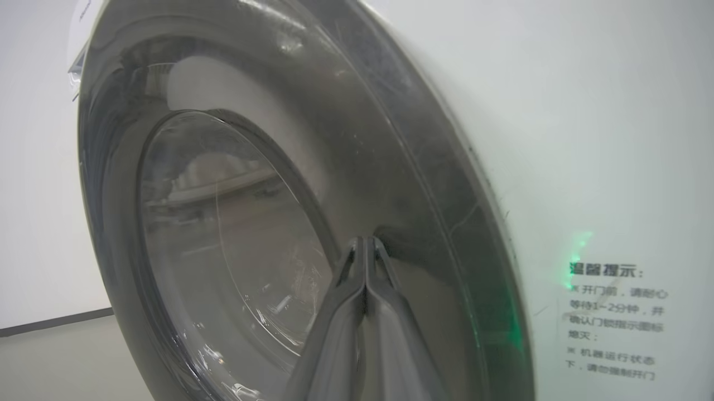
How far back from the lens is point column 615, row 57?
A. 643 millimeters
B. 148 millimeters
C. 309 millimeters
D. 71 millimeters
D. 71 millimeters
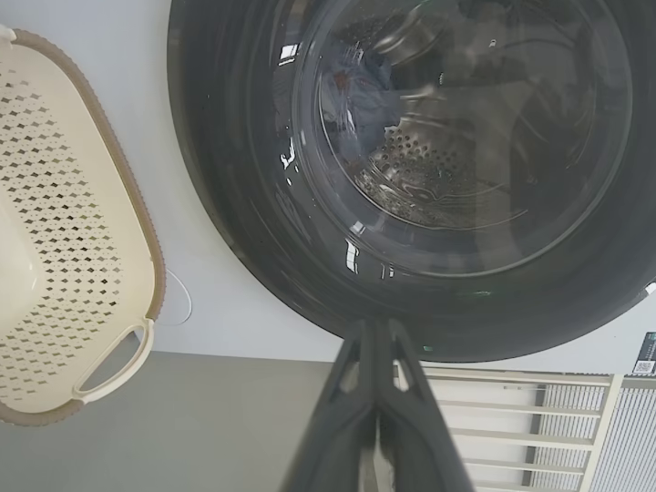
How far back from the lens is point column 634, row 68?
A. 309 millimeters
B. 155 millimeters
A. 309 millimeters
